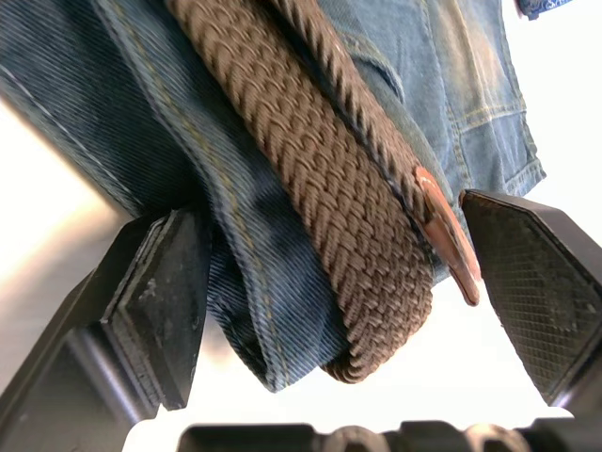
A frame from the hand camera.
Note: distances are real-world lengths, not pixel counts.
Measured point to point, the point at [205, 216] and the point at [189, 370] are 34 millimeters apart.
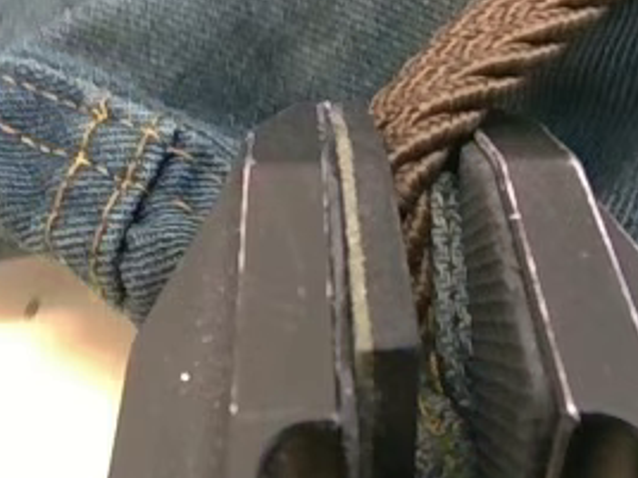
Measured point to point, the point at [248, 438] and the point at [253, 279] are 12 millimeters apart.
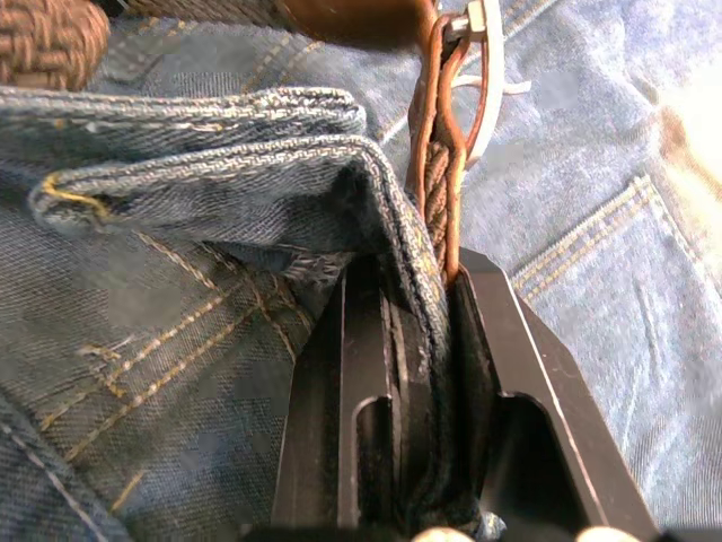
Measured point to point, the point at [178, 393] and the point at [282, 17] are 87 millimeters apart.
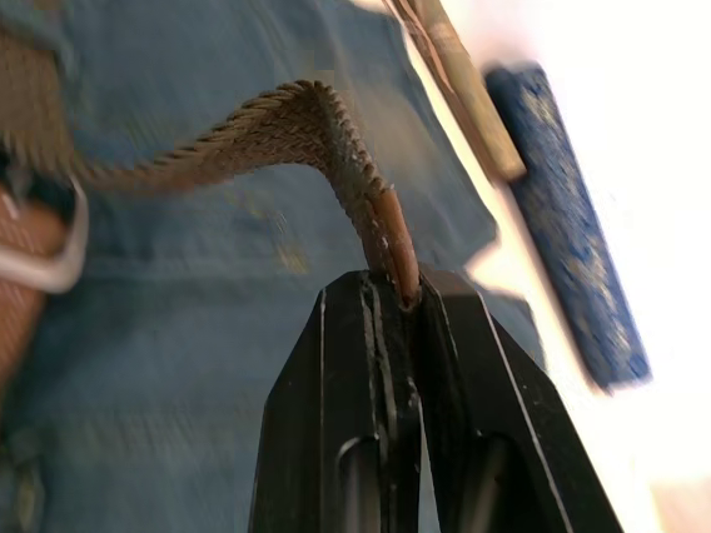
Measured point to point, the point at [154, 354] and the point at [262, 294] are 61 millimeters apart.
